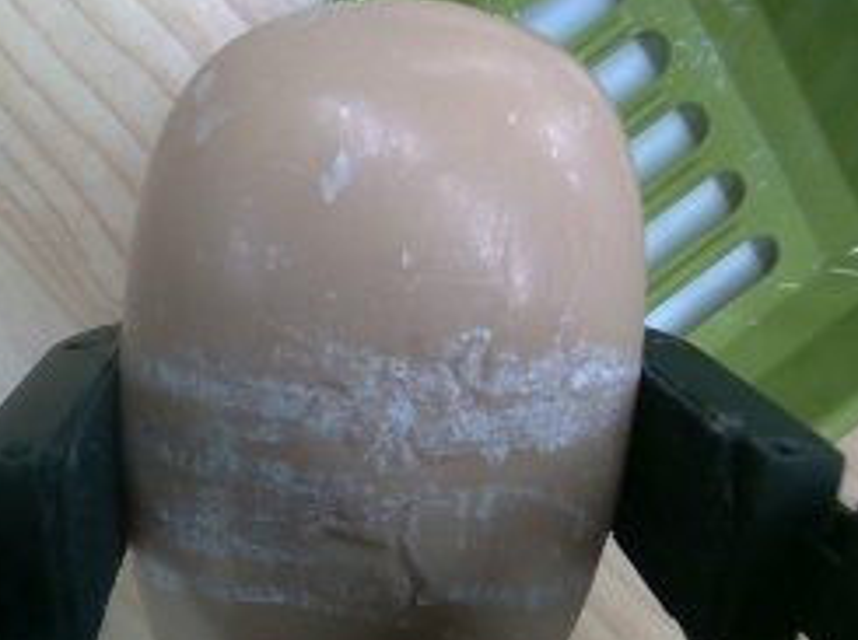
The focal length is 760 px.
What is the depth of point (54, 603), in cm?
7.0
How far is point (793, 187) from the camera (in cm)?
17.0
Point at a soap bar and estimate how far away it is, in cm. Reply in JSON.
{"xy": [386, 368], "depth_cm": 7.1}
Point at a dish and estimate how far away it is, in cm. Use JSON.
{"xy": [803, 197], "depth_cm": 17.0}
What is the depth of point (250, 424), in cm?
7.4
